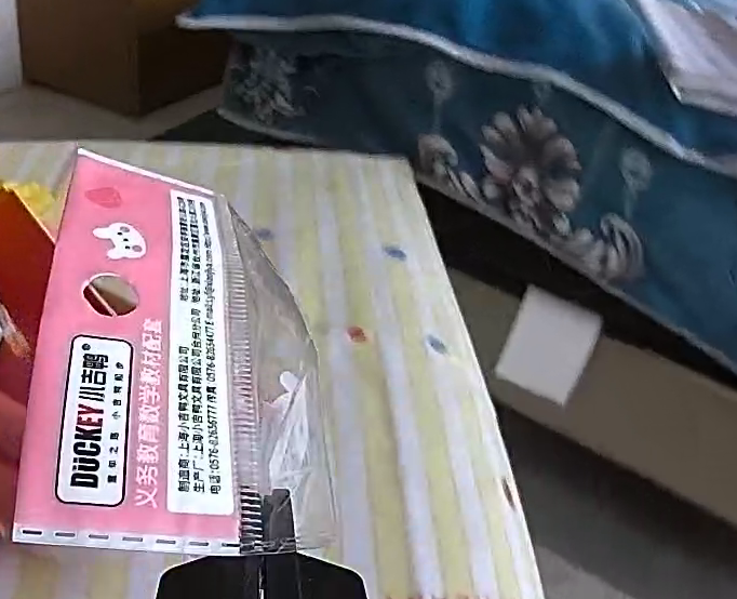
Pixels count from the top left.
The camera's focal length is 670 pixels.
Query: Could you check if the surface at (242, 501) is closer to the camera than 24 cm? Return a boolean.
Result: true
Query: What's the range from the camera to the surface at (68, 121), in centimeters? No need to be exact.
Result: 136 cm
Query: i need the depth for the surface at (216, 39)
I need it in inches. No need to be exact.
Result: 59 in
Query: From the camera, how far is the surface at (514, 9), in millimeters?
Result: 462 mm
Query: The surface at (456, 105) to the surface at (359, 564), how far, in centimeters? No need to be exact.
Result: 42 cm
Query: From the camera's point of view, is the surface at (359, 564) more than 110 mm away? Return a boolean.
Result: true
